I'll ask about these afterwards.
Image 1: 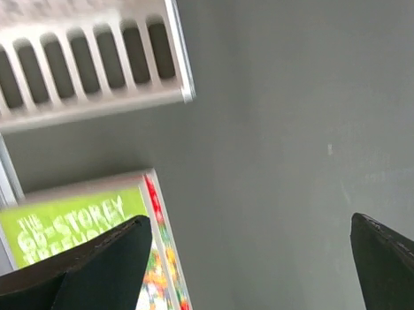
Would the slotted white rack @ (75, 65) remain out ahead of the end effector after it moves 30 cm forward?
no
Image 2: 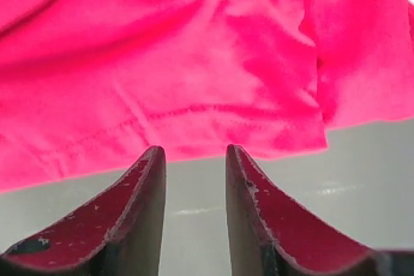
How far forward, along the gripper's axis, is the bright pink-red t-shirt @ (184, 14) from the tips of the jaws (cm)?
8.2 cm forward.
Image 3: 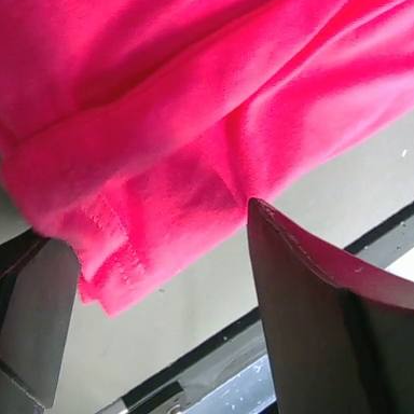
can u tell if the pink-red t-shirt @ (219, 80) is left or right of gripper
Right, I think.
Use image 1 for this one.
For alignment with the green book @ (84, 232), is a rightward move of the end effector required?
no
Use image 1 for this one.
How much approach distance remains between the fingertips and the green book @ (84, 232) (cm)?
8.1 cm or so.
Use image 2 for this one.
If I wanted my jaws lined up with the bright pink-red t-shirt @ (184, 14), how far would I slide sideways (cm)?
Something like 0.6 cm to the left.
